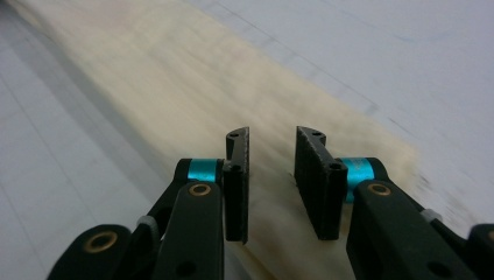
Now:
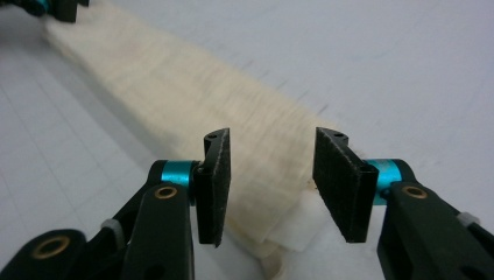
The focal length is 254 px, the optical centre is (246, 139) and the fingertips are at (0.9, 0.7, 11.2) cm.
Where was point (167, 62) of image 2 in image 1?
[168, 37]
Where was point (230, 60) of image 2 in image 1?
[244, 34]
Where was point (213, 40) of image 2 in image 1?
[222, 4]
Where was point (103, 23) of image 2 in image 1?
out of view
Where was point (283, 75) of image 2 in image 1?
[314, 60]
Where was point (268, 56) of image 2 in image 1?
[293, 32]
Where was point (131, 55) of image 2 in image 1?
[117, 23]
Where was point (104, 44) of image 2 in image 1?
[76, 4]
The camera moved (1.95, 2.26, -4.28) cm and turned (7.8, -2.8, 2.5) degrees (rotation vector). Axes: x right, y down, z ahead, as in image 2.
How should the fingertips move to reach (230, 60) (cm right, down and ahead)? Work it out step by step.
Same point in image 1: (244, 34)
Lens distortion: small
Without the rotation = (244, 34) rotated by (-7.8, 2.8, -2.5) degrees = (253, 72)
Parallax in x = 253 - 230 = 23 px
Pixels from centre = 253 - 246 = 7 px
Depth = (focal length * move right - pixels from centre * move ahead) / parallax = (254 * 1.95 - 7 * (-4.28)) / 23 = (495.3 - (-29.96)) / 23 = 525.26 / 23 = 22.8 cm
Right of the camera = (x - centre x) * depth / focal length = (230 - 246) * 22.8 / 254 = -1.4 cm
Down from the camera = (y - centre y) * depth / focal length = (60 - 139) * 22.8 / 254 = -7.1 cm
From the fingertips = (right, down, depth) - fingertips = (-1.4, -7.1, 22.8) - (0.9, 0.7, 11.2) = (-2.3, -7.8, 11.6) cm
Between the fingers? no
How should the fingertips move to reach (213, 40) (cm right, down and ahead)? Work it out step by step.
Same point in image 1: (222, 4)
Lens distortion: small
Without the rotation = (222, 4) rotated by (-7.8, 2.8, -2.5) degrees = (231, 47)
Parallax in x = 231 - 213 = 18 px
Pixels from centre = 231 - 246 = -15 px
Depth = (focal length * move right - pixels from centre * move ahead) / parallax = (254 * 1.95 - (-15) * (-4.28)) / 18 = (495.3 - 64.2) / 18 = 431.1 / 18 = 24.0 cm
Right of the camera = (x - centre x) * depth / focal length = (213 - 246) * 24.0 / 254 = -3.1 cm
Down from the camera = (y - centre y) * depth / focal length = (40 - 139) * 24.0 / 254 = -9.4 cm
From the fingertips = (right, down, depth) - fingertips = (-3.1, -9.4, 24.0) - (0.9, 0.7, 11.2) = (-4.0, -10.1, 12.8) cm
Between the fingers? no
